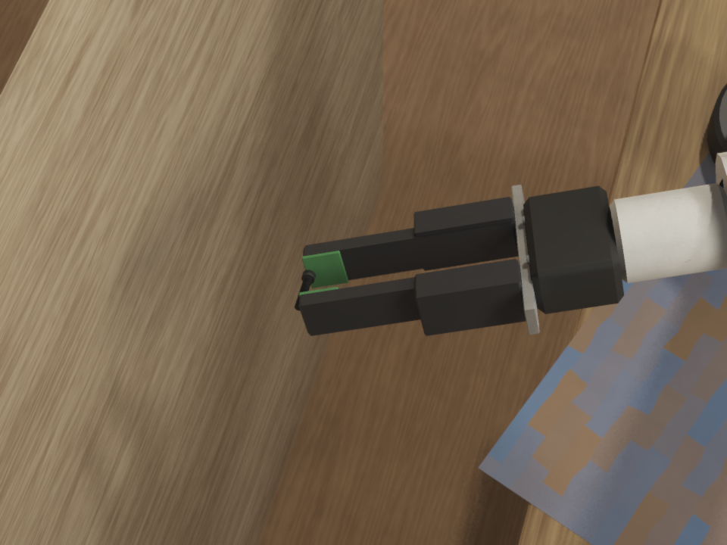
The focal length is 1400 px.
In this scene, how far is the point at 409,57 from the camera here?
2.037m

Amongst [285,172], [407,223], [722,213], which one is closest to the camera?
[722,213]

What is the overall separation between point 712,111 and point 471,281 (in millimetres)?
523

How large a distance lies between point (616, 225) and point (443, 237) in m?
0.100

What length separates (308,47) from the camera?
4.201 ft

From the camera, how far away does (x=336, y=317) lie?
0.780 metres

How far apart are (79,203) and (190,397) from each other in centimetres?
40.0

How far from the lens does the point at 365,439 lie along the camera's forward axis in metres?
1.759

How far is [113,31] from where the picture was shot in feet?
2.614

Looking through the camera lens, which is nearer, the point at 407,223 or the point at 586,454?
the point at 586,454

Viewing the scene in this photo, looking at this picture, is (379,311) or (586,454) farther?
(586,454)

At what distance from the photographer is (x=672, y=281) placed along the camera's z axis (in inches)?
45.08

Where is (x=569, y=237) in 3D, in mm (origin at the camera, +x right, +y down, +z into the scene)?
(112, -19, 762)

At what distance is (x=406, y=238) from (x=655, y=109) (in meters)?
0.501

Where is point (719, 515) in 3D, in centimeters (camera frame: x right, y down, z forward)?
(26.7, 18.3, 105.1)

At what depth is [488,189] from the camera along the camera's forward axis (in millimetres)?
1929

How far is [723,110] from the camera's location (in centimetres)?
118.2
